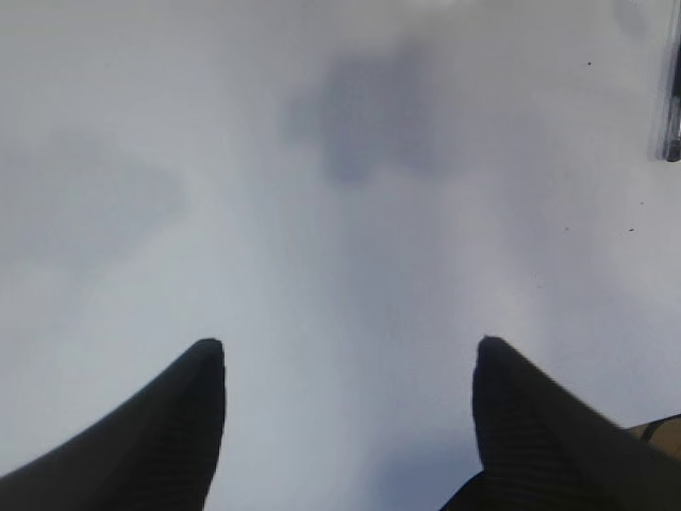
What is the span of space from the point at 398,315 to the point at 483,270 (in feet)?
0.181

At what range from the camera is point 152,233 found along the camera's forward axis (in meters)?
0.270

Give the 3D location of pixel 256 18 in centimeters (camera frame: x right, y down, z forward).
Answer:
(-4.4, -11.3, 27.2)

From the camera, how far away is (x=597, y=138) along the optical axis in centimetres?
30.4

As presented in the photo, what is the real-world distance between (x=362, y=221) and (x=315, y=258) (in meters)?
0.032

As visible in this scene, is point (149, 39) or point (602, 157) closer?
point (149, 39)

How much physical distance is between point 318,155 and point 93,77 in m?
0.118

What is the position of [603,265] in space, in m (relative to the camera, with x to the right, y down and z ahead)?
(0.154, 0.016, 0.309)

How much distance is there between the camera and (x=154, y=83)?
26.6cm

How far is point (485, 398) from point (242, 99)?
0.690 feet

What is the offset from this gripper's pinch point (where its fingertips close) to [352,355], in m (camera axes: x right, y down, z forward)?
(0.004, 0.033, 0.169)

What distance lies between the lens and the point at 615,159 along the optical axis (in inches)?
12.05

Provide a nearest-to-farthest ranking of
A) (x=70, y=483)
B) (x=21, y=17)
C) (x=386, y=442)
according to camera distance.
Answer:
(x=70, y=483), (x=21, y=17), (x=386, y=442)

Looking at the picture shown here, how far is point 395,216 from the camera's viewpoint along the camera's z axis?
288mm

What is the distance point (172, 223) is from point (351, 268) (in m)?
0.097

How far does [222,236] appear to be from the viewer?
0.902ft

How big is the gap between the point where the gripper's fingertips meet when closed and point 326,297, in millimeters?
165

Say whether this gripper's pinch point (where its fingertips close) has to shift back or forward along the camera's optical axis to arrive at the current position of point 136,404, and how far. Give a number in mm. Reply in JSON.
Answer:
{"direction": "back", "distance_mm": 32}

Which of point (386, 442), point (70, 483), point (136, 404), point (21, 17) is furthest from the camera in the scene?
point (386, 442)

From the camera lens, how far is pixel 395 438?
0.970 feet

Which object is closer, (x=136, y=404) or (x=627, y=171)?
(x=136, y=404)

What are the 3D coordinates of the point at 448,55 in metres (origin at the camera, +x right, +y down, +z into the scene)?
(0.059, -0.099, 0.288)

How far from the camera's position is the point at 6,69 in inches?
10.06

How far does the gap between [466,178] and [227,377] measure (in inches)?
6.69

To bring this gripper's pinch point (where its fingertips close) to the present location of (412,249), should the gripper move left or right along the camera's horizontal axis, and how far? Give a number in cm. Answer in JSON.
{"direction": "right", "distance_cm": 3.7}

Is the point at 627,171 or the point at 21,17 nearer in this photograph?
the point at 21,17

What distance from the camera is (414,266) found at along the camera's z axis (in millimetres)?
292
